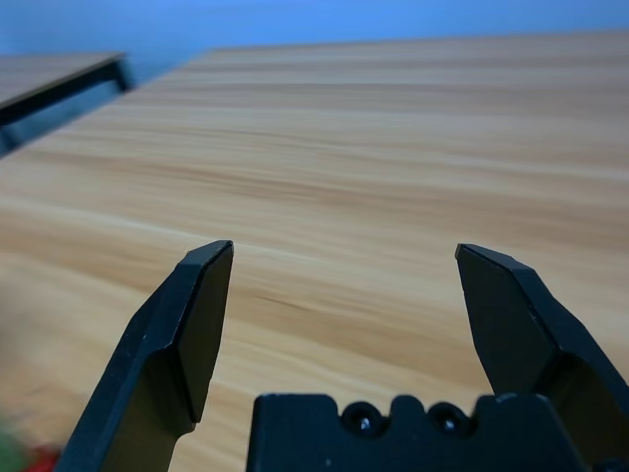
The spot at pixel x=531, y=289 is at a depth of 4 inches.
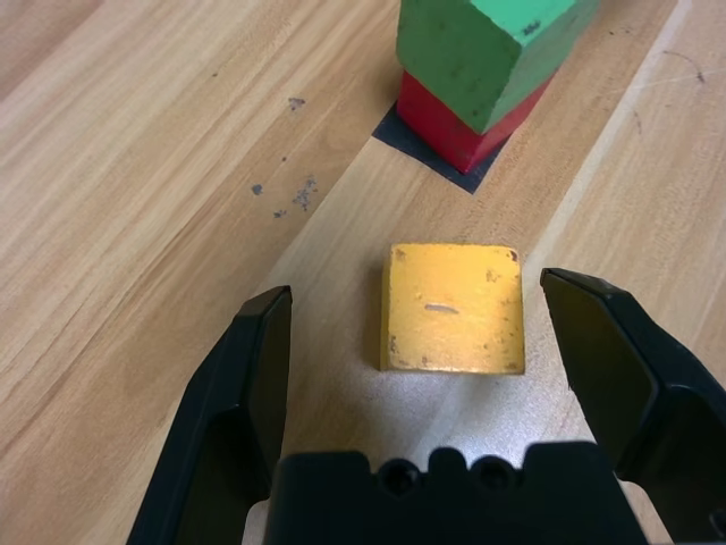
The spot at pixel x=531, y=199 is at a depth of 7 inches.
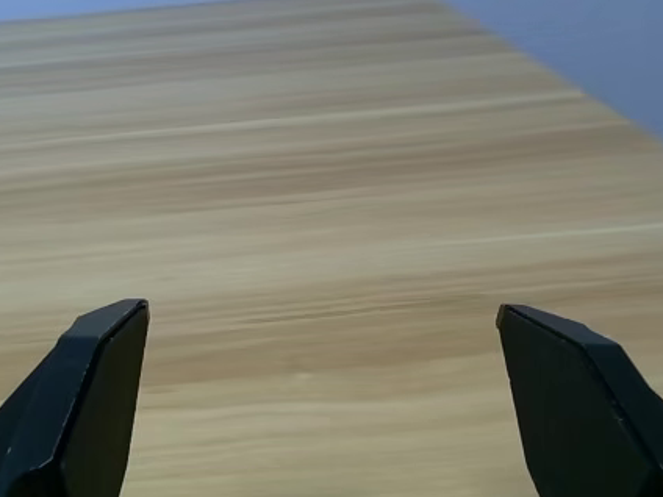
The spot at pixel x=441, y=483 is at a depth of 8 inches.
